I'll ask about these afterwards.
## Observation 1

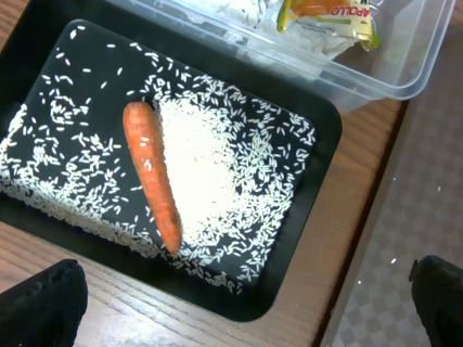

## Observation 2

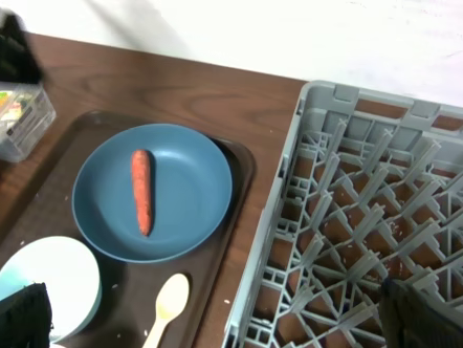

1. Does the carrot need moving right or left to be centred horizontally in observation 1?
right
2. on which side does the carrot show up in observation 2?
left
